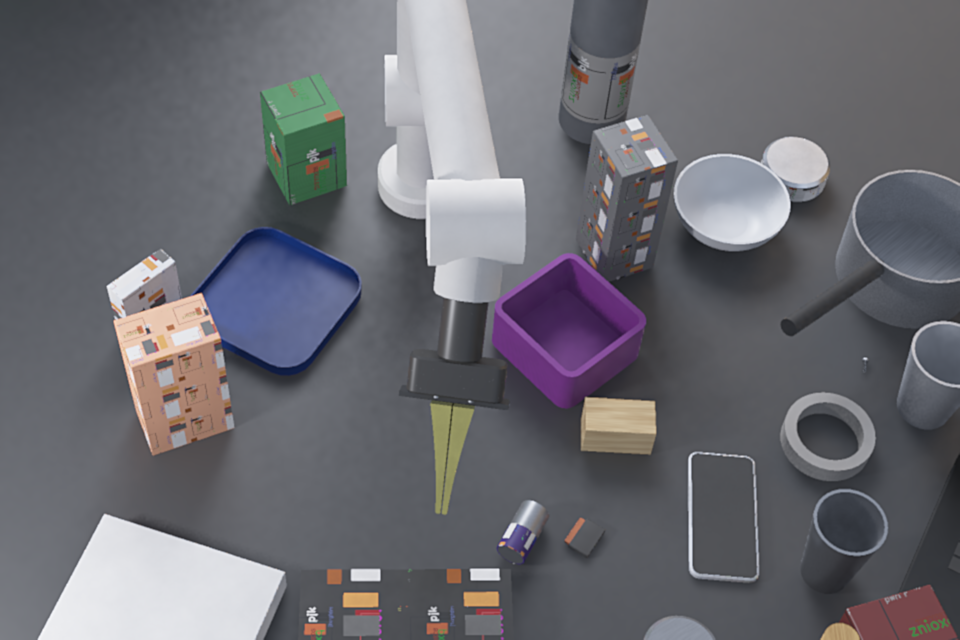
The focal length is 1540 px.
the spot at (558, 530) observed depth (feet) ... 5.4
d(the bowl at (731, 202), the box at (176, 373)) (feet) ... 2.4
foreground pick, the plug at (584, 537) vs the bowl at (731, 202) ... plug
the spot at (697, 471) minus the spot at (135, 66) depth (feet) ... -1.1
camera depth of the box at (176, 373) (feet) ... 5.2
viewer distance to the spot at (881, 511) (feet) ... 5.1
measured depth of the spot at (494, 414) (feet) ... 5.7
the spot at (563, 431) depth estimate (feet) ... 5.7
